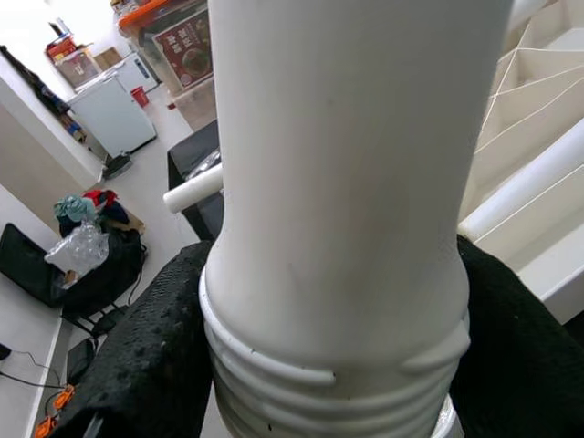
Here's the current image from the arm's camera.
dist the spot at pixel (x=455, y=302) to the spot at pixel (x=251, y=102)? Report lengths in cm. Just the number.
Answer: 4.6
What's the distance between the spot at pixel (x=363, y=147) and the spot at pixel (x=191, y=88)? Report lengths in cm. Just the number.
Answer: 114.2
Range to the spot at pixel (x=363, y=147)? Report lengths in cm. Just the number.
Answer: 5.1
how far is it the spot at pixel (x=242, y=128) to the spot at pixel (x=463, y=123)
Report lengths in cm. Just the number.
Answer: 3.3
Guess how far the spot at pixel (x=251, y=102) is from the lens. Report lengths in cm. Just the number.
Answer: 5.4
Need to know the nearer one: the spot at pixel (x=242, y=128) or the spot at pixel (x=191, y=88).
Answer: spot at pixel (x=242, y=128)
At what distance from the camera does the spot at pixel (x=455, y=302) appear? Report lengths in cm. Just the number.
Answer: 6.2
Which sits closer to the camera, the spot at pixel (x=463, y=123) or the spot at pixel (x=546, y=119), in this frame?
Answer: spot at pixel (x=463, y=123)
